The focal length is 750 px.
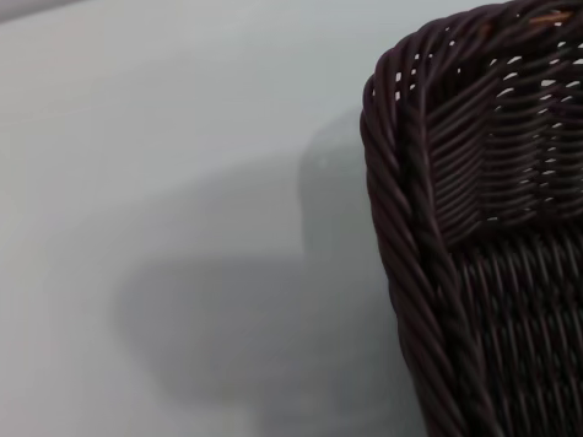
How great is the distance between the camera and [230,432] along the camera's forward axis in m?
0.29

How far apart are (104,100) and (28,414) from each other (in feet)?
0.48

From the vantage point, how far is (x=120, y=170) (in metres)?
0.34

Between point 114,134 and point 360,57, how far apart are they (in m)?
0.12

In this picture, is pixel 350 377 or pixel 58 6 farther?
pixel 58 6

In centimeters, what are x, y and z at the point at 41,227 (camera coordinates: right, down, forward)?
(-10.9, 0.4, 32.8)

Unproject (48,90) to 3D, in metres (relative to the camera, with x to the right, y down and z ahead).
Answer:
(-0.117, -0.062, 0.361)

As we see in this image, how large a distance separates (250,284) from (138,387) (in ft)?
0.20

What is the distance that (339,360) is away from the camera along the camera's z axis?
29.8cm

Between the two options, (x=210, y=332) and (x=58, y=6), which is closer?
(x=210, y=332)

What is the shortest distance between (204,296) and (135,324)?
1.17 inches

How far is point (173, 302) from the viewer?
311 millimetres

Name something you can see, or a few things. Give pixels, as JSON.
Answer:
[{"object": "basket", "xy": [399, 183]}]

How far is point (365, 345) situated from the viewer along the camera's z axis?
30.1cm

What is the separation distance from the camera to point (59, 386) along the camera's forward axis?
0.30m

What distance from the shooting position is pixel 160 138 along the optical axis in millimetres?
345

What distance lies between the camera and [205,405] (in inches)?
11.50
